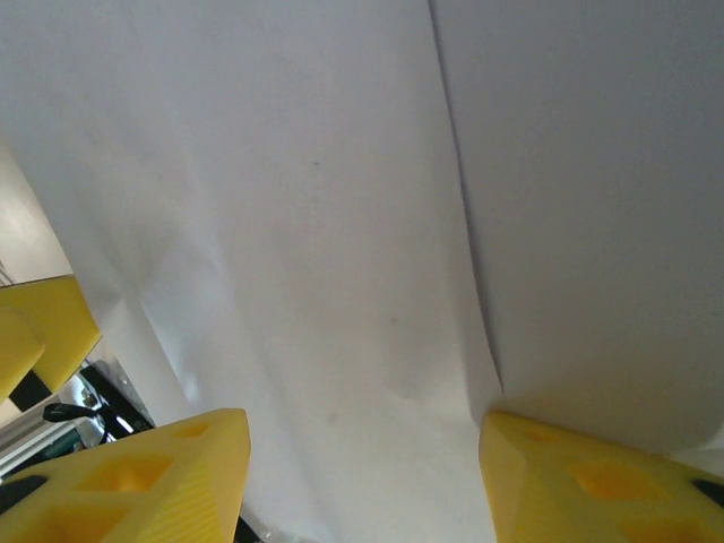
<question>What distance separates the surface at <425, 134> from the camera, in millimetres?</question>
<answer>About 70 mm</answer>
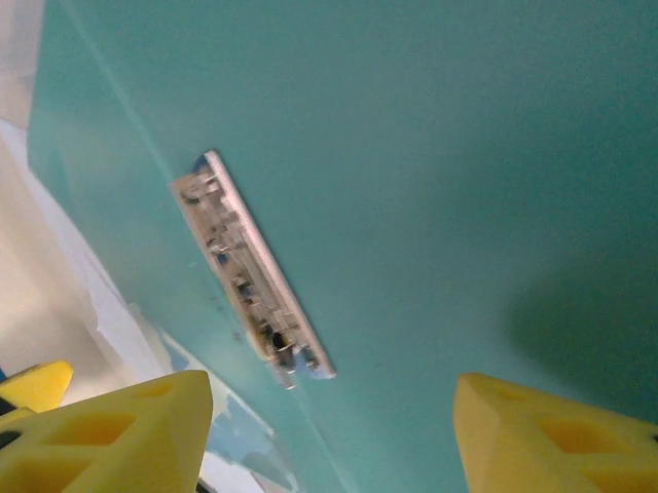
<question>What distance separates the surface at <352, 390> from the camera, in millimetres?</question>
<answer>About 158 mm</answer>
